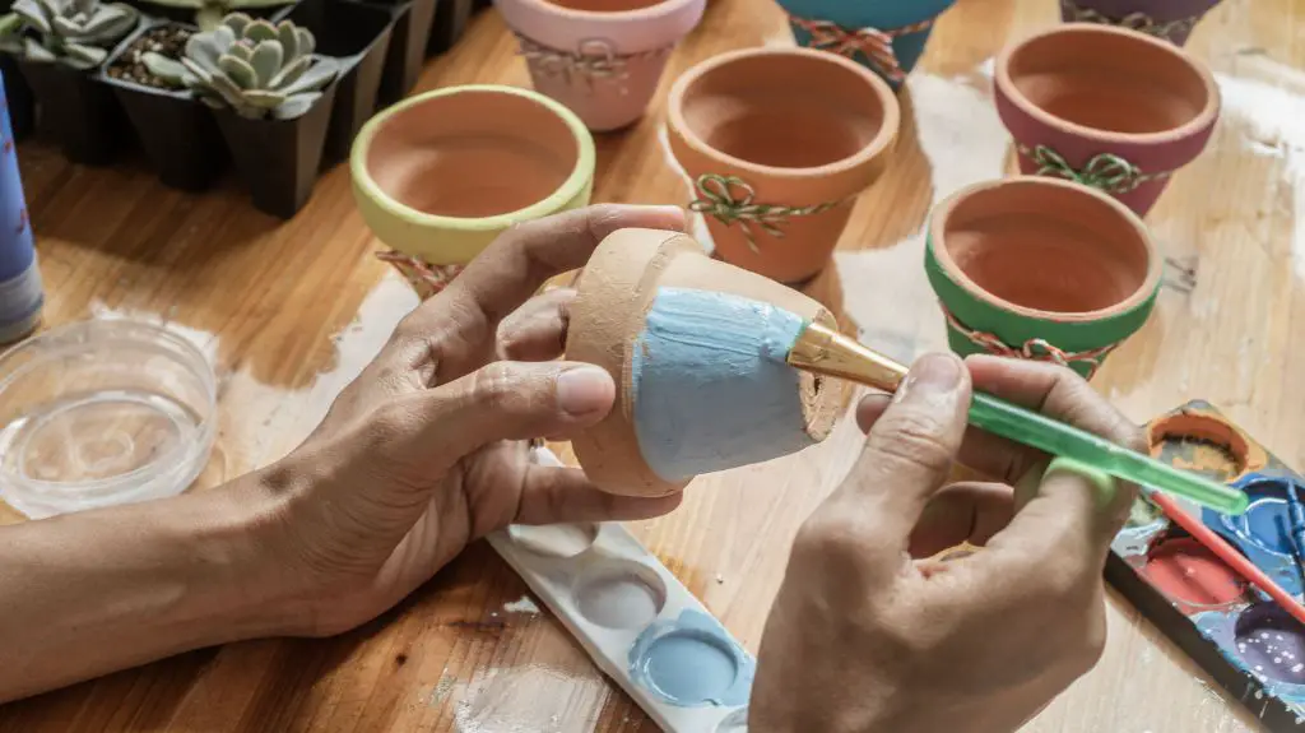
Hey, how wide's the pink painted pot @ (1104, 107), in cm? 8.3 cm.
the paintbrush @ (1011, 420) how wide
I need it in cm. 0.8 cm.
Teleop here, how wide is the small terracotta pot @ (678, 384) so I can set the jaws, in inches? 2.9 in.
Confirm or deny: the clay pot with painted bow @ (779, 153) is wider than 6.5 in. No.
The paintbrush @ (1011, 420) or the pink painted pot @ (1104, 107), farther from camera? The pink painted pot.
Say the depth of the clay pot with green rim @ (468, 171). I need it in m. 0.641 m.
